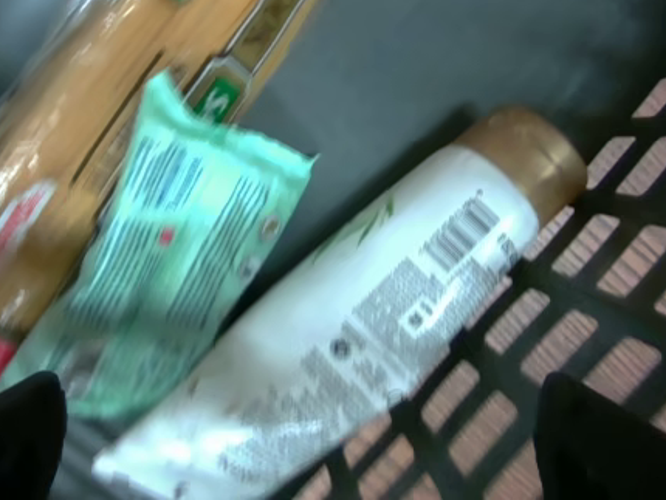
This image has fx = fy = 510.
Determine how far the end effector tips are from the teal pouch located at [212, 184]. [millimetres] 99mm
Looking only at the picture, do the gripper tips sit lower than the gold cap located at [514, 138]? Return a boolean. true
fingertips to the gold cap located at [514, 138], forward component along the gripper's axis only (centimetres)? 11.2cm
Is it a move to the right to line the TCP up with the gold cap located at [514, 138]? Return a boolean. true
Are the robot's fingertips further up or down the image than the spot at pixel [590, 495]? up
